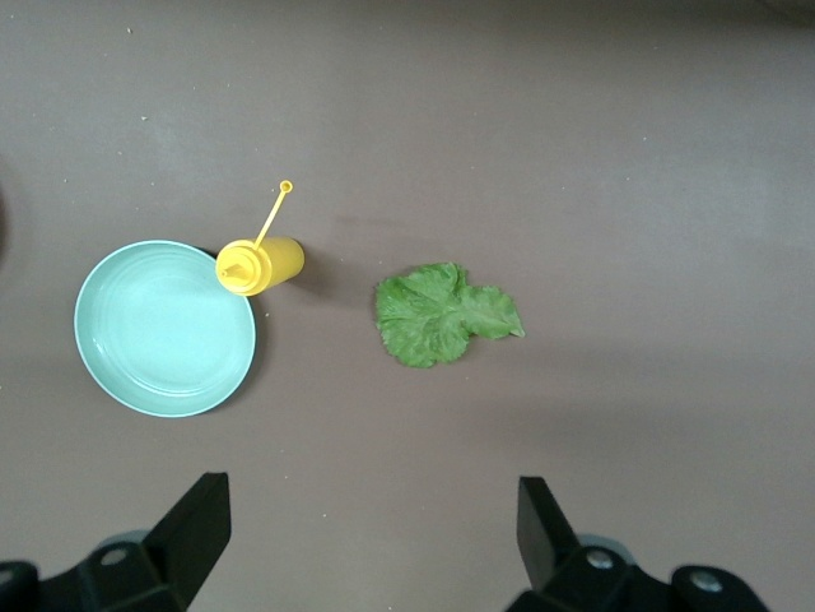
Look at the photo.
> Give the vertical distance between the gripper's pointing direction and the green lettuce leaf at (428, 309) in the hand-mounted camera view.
1.3 cm up.
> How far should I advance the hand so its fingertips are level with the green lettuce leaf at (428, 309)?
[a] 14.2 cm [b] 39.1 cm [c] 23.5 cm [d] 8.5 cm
b
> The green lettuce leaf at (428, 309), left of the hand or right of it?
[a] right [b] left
a
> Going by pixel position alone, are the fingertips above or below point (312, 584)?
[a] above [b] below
a
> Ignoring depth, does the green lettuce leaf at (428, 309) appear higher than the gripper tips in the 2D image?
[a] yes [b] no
a
